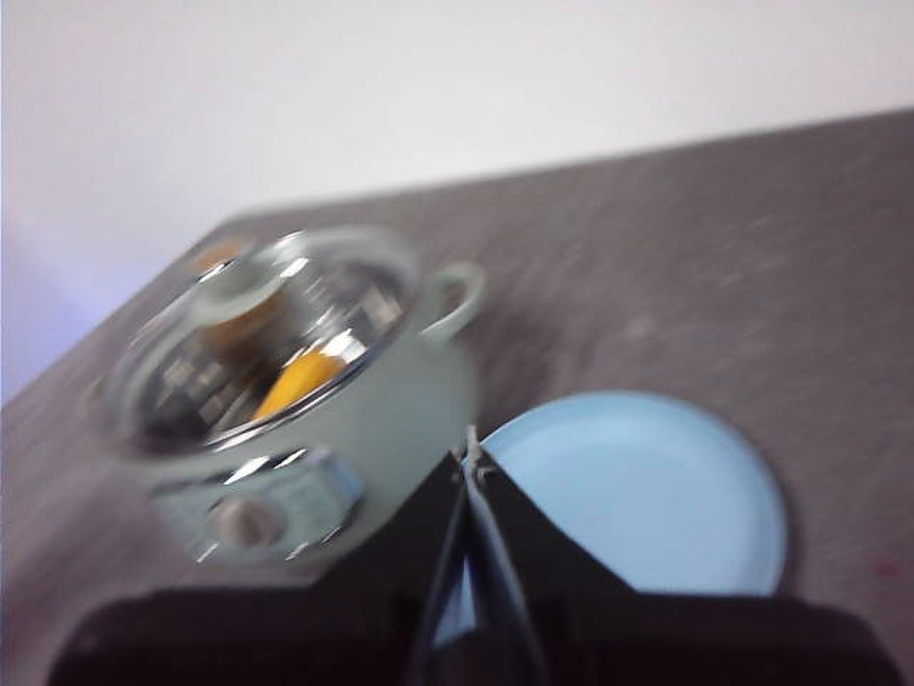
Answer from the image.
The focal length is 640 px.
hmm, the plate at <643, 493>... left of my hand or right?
Right.
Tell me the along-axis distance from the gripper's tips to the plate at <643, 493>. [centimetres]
21.8 cm.
